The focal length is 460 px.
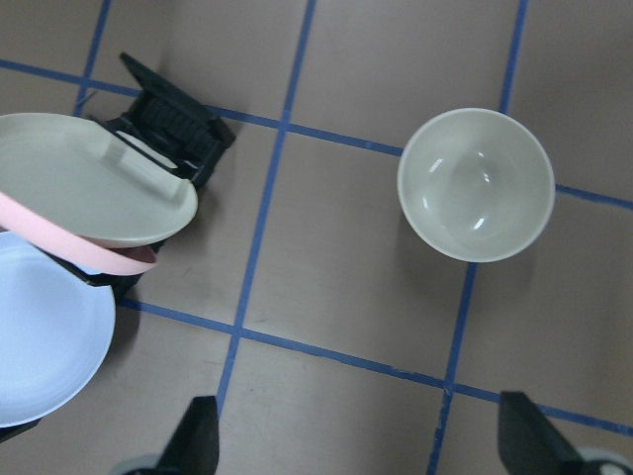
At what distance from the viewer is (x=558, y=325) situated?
1.663 ft

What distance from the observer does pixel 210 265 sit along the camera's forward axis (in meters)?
0.523

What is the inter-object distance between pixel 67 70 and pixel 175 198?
9.07 inches

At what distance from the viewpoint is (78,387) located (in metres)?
0.457

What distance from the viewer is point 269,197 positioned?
0.527 m

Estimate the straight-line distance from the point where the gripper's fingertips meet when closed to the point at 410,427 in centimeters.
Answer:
38.4

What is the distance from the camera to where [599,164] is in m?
0.520

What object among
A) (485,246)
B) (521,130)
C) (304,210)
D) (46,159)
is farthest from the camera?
(304,210)

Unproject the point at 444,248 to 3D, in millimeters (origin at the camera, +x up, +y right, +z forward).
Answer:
(-10, 129, 472)

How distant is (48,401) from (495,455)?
0.473 meters

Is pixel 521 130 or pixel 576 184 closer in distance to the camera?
pixel 521 130

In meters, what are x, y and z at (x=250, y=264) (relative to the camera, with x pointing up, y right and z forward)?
(-0.029, -0.078, 0.522)

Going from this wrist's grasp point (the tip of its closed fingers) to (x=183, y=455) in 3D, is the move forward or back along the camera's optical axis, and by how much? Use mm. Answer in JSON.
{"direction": "back", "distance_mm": 47}

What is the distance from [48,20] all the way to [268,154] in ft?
1.037

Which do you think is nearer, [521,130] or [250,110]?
[521,130]

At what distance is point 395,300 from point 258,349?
6.41 inches

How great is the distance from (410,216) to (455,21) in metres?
0.251

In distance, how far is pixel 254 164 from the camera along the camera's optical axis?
1.740 feet

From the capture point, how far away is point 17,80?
0.546 m

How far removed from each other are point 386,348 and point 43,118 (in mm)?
419

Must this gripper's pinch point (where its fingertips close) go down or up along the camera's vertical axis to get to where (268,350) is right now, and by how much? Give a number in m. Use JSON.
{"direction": "down", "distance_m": 0.067}

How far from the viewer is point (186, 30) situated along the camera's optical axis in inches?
21.48

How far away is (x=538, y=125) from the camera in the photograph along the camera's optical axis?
1.724 feet

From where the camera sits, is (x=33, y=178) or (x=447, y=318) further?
(x=447, y=318)

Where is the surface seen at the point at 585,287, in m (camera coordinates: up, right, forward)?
(-0.054, 0.296, 0.510)

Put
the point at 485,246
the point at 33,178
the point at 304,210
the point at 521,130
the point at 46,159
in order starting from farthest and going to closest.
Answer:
the point at 304,210 → the point at 485,246 → the point at 521,130 → the point at 46,159 → the point at 33,178

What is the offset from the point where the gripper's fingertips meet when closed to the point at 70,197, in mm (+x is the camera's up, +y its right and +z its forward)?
(94, -231, 244)
